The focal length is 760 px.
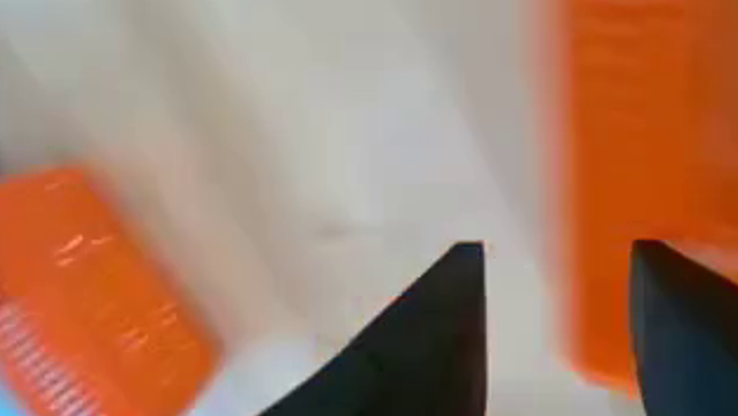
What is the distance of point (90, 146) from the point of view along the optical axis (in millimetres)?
387

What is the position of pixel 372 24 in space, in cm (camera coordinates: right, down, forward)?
(0.2, -5.9, 24.2)

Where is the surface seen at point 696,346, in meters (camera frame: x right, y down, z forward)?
(0.035, 0.015, 0.077)

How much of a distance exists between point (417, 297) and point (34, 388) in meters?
0.335

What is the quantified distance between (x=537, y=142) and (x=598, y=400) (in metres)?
0.102

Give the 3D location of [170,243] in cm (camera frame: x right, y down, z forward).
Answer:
(-9.3, 1.6, 38.4)

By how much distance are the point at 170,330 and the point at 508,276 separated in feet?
0.666

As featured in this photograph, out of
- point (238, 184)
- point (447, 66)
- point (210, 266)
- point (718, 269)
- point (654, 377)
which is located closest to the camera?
point (654, 377)

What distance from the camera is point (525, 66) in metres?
0.214

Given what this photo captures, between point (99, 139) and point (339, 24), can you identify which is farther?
point (99, 139)

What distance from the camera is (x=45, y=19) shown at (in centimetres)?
36.0

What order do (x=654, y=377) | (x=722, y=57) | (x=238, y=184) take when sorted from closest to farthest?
(x=654, y=377), (x=722, y=57), (x=238, y=184)

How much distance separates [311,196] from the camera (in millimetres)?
301

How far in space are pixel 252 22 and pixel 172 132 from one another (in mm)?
83

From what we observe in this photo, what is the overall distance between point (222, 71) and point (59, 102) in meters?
0.125

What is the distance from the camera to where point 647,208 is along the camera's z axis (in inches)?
8.16

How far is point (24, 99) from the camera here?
1.332ft

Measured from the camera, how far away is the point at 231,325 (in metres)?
0.386

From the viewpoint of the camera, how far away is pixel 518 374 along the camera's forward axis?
0.282 metres

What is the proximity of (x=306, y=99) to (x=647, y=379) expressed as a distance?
20.1 cm

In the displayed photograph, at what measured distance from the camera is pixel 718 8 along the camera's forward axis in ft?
0.565

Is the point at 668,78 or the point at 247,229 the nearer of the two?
the point at 668,78
